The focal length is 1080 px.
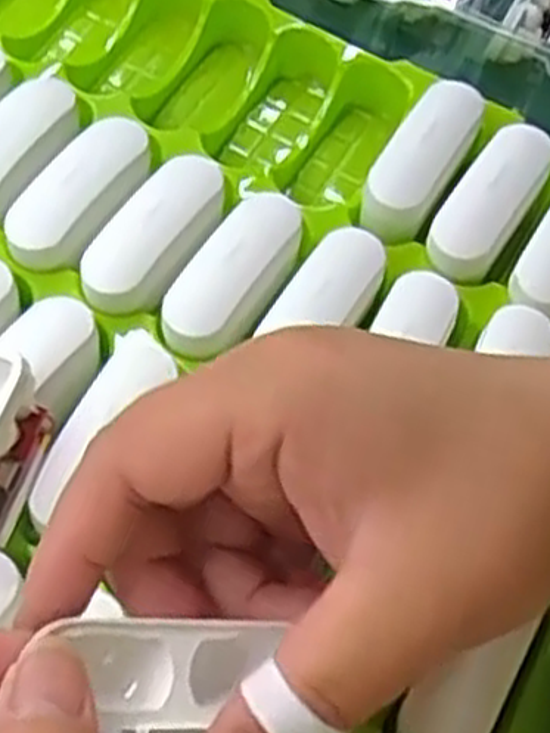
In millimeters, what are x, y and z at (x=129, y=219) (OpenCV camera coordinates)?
(-48, -49, 354)

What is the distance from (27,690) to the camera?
0.213m

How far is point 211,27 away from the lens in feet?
1.442

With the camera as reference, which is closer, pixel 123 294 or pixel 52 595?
pixel 52 595

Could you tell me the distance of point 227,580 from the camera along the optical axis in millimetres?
259

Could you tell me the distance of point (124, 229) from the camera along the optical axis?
1.156 feet

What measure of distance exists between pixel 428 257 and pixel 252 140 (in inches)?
3.71

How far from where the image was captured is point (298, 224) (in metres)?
0.369

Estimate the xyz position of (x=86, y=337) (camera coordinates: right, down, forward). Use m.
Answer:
(-0.060, -0.010, 0.341)

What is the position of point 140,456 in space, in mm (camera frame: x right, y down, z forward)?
(-28, 19, 230)

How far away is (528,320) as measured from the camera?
35.7 cm

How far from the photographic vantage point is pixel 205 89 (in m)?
0.437

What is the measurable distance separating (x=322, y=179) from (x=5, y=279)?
13.3 centimetres

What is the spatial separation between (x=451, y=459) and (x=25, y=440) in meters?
0.141

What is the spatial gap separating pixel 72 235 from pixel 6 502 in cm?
10.0

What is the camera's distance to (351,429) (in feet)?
0.735

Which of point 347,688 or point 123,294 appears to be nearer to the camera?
point 347,688

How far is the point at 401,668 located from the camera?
22.2 cm

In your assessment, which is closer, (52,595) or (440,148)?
(52,595)

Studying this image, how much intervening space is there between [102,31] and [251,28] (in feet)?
0.209

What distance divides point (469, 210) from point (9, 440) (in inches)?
6.62
